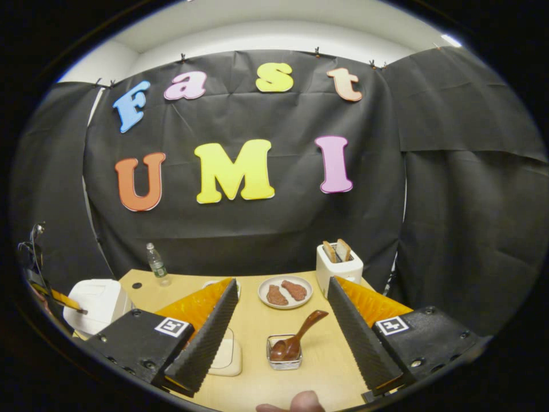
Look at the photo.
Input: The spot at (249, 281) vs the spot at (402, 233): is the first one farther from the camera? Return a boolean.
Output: false
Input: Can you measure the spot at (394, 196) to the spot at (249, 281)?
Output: around 0.915 metres
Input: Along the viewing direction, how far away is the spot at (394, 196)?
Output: around 0.893 metres
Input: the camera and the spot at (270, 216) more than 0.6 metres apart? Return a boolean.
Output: true
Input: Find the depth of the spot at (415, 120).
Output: around 0.702 metres
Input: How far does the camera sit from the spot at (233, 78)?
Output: around 0.763 metres
